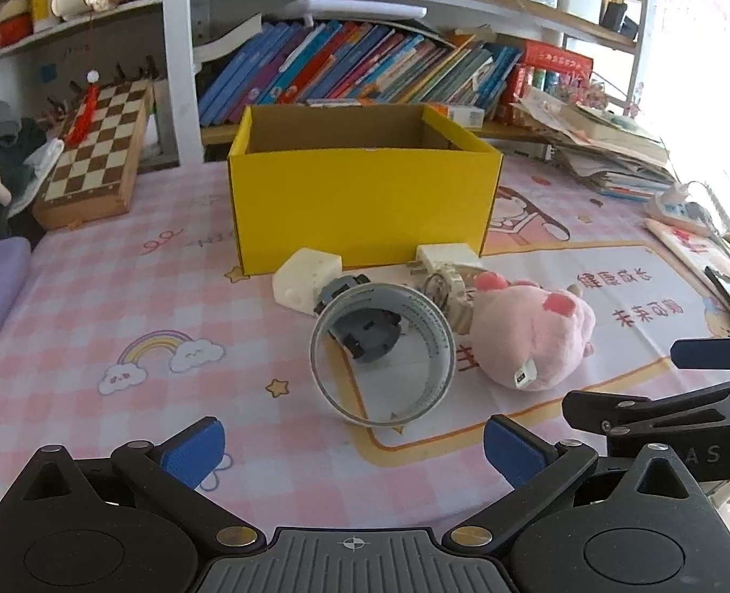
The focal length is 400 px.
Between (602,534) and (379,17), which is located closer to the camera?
(602,534)

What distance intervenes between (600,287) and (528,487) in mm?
388

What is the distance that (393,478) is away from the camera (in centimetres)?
21.5

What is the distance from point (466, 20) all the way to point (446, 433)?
0.899 meters

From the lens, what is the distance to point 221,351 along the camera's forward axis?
284mm

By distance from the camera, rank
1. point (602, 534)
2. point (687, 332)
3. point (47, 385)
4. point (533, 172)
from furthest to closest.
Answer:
point (533, 172), point (687, 332), point (47, 385), point (602, 534)

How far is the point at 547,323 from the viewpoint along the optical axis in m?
0.222

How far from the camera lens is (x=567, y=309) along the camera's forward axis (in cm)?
21.9

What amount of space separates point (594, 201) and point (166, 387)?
26.36 inches

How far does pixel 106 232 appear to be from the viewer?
418 mm

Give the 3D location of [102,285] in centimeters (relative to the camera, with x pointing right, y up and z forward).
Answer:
(-26.2, 1.5, 33.8)

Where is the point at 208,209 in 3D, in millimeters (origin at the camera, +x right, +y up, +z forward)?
(-194, 111, 464)

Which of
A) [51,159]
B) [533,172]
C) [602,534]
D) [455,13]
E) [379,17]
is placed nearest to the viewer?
[602,534]

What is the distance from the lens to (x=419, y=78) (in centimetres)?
67.8

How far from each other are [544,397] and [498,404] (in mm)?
39

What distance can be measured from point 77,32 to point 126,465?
99.2 centimetres

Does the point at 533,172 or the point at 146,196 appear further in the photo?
the point at 533,172

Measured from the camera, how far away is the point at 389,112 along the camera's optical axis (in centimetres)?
48.2

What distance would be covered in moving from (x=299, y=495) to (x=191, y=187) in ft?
1.512

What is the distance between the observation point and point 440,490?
0.687ft

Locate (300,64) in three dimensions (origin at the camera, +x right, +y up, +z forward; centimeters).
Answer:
(-10.9, 41.0, 61.3)

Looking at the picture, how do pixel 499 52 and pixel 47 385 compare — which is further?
pixel 499 52

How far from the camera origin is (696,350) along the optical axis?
0.177 m
